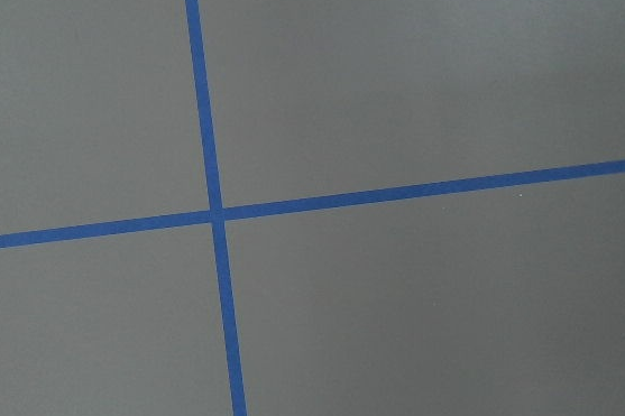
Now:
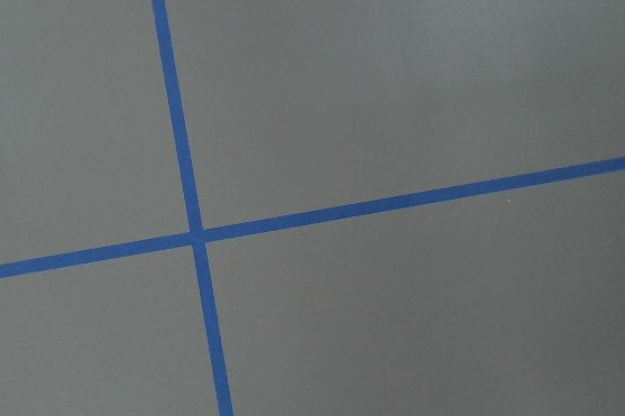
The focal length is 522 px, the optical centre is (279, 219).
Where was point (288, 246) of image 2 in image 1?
[304, 228]
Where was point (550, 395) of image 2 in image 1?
[551, 386]
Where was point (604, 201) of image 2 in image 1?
[614, 200]
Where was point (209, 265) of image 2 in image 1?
[226, 242]
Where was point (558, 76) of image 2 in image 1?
[576, 76]
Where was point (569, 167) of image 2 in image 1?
[582, 166]
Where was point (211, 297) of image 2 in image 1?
[227, 274]
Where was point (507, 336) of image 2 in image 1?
[512, 327]
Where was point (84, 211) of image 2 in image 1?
[109, 185]
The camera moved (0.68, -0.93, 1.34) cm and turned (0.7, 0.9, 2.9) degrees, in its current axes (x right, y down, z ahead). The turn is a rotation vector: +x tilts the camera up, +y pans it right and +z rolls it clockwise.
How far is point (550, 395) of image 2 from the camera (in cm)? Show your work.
Same point in image 1: (551, 386)
Lens distortion: small
Corrected for the turn = (551, 386) rotated by (-0.7, -0.9, -2.9) degrees = (550, 378)
Parallax in y = 378 - 395 = -17 px
Pixels from centre = 378 - 219 = 159 px
Depth = (focal length * move down - pixels from centre * move ahead) / parallax = (522 * (-0.93) - 159 * 1.34) / (-17) = (-485.46 - 213.06) / (-17) = -698.52 / (-17) = 41.1 cm
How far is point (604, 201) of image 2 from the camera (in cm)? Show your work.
Same point in image 1: (614, 200)
Lens distortion: small
Corrected for the turn = (614, 200) rotated by (-0.7, -0.9, -2.9) degrees = (601, 190)
Parallax in y = 190 - 201 = -11 px
Pixels from centre = 190 - 219 = -29 px
Depth = (focal length * move down - pixels from centre * move ahead) / parallax = (522 * (-0.93) - (-29) * 1.34) / (-11) = (-485.46 - (-38.86)) / (-11) = -446.6 / (-11) = 40.6 cm
